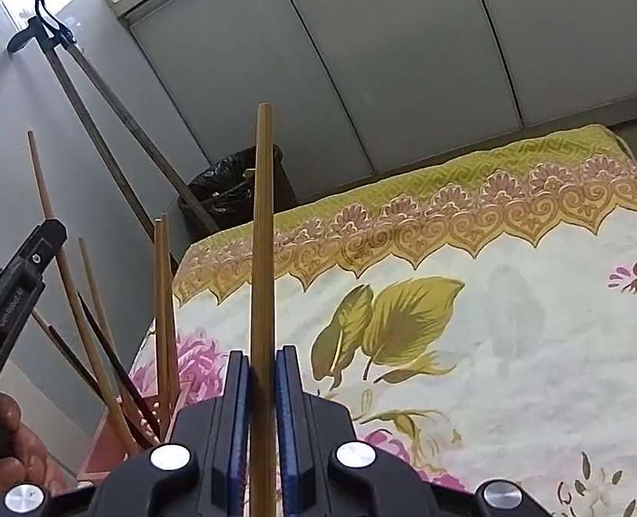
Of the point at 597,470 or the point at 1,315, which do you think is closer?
the point at 1,315

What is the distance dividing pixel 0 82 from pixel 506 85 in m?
1.06

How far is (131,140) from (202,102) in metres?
0.24

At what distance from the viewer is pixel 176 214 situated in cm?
104.3

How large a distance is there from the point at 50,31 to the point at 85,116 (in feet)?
0.54

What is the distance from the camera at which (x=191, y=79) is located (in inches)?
42.94

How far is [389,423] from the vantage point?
1.100 ft

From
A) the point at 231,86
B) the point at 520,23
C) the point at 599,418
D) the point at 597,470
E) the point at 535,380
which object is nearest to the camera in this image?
the point at 597,470

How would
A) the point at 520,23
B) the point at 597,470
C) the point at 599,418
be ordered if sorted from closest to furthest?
the point at 597,470 < the point at 599,418 < the point at 520,23

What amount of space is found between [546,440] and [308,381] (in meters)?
0.21

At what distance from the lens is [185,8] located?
38.48 inches

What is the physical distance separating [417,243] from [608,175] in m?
0.23

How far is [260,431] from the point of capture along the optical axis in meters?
0.11

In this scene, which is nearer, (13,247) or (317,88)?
(13,247)

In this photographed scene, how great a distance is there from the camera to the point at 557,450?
0.26 metres

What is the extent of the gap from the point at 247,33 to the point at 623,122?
3.200 feet

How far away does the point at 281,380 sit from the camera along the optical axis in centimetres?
10.8

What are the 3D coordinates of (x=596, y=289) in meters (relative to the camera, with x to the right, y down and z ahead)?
(0.229, 0.026, 0.338)

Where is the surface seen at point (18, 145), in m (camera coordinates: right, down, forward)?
(-0.503, -0.193, 0.665)

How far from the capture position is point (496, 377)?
0.33 metres

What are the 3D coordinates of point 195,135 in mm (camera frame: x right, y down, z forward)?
(-319, -325, 1183)

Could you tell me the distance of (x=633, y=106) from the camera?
0.97 meters

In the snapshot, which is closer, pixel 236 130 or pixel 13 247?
pixel 13 247
